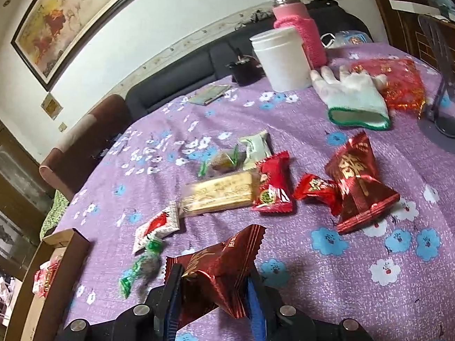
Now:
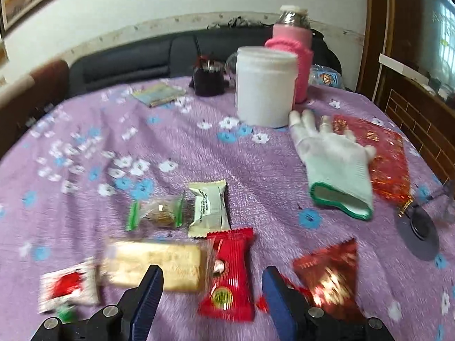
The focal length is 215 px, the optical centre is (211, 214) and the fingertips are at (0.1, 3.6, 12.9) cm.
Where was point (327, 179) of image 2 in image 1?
[341, 104]
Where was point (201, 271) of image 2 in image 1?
[253, 187]
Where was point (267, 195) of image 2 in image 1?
[298, 131]
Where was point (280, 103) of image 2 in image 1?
[297, 67]
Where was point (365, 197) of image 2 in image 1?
[377, 108]
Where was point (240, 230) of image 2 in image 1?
[278, 155]
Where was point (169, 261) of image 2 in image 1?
[228, 186]
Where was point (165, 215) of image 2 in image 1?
[224, 160]
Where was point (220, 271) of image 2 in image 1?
[264, 180]
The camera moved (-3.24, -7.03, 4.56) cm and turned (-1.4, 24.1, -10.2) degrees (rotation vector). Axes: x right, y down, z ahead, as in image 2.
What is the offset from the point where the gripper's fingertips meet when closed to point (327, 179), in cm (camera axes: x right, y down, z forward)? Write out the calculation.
Same point in image 1: (341, 104)
Lens distortion: too large to triangulate
Depth ≈ 17.2 cm
Right of the camera ≈ 10.4 cm
Down from the camera ≈ -3.2 cm
Offset = (right, down, depth) − fingertips = (10.4, -3.2, 17.2) − (0.1, 3.6, 12.9) = (10.3, -6.8, 4.3) cm
Between the fingers? no
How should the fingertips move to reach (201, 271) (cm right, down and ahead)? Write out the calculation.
Same point in image 1: (253, 187)
Lens distortion: small
Corrected for the turn = (253, 187) rotated by (1.4, -24.1, 10.2) degrees = (166, 181)
Parallax in y = 181 − 271 = -90 px
Pixels from centre = 181 − 214 = -33 px
Depth = (focal length × move down − pixels from centre × move ahead) / parallax = (215 × (-7.03) − (-33) × 4.56) / (-90) = (-1511.45 − (-150.48)) / (-90) = -1360.97 / (-90) = 15.1 cm
Right of the camera = (x − centre x) × depth / focal length = (201 − 211) × 15.1 / 215 = -0.7 cm
Down from the camera = (y − centre y) × depth / focal length = (271 − 214) × 15.1 / 215 = 4.0 cm
Offset = (right, down, depth) − fingertips = (-0.7, 4.0, 15.1) − (0.1, 3.6, 12.9) = (-0.8, 0.4, 2.2) cm
Between the fingers? no
